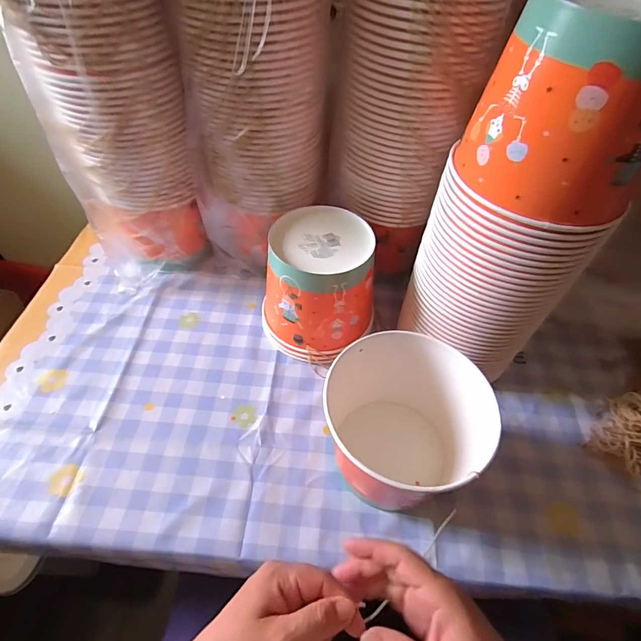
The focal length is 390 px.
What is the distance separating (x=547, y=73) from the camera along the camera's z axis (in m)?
0.27

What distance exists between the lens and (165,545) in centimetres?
40.1

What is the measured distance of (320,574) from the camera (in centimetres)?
28.8

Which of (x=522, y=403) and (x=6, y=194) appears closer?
(x=522, y=403)

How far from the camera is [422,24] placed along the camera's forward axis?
366 millimetres

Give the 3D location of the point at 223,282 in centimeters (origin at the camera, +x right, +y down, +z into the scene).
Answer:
(-16.4, -6.4, 65.4)

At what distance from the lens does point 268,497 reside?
0.43 metres

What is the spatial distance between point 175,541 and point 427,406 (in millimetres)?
313

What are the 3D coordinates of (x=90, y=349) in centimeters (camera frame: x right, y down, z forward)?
(-33.4, 4.2, 56.1)

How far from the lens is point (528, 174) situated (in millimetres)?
305

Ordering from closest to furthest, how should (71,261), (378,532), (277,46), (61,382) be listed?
1. (277,46)
2. (378,532)
3. (61,382)
4. (71,261)

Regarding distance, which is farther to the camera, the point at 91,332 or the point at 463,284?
the point at 91,332

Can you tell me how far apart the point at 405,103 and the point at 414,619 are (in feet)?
1.56

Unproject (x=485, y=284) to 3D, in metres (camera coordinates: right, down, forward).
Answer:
(0.179, -0.039, 0.419)

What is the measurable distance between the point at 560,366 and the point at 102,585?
1318mm

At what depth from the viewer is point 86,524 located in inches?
16.09

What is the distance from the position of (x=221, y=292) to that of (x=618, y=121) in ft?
1.75

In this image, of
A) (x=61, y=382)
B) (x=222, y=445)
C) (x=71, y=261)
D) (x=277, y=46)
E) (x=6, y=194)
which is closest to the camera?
(x=277, y=46)

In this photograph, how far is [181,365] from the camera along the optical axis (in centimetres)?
54.2

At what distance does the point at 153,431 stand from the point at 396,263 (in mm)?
421

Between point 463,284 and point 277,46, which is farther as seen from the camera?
point 463,284

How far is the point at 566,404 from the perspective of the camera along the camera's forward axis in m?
0.53

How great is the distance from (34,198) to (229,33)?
3.170 feet
